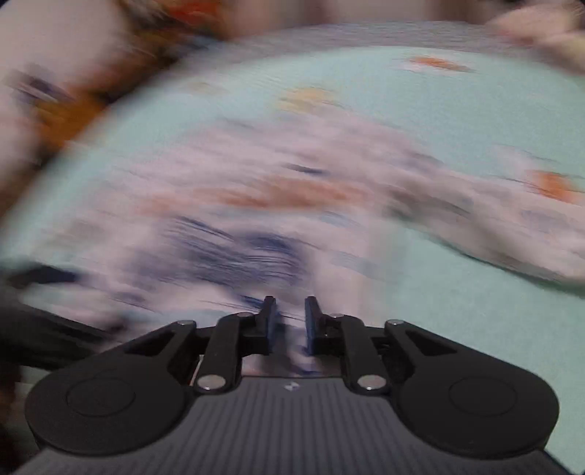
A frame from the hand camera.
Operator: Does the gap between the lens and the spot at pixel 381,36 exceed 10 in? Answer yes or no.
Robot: yes
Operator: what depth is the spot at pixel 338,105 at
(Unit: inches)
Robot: 13
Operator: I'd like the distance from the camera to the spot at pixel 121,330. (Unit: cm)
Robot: 17
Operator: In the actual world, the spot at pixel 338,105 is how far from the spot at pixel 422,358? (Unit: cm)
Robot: 35
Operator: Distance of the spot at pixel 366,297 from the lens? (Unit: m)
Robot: 0.15
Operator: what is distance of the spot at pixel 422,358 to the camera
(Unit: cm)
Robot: 6
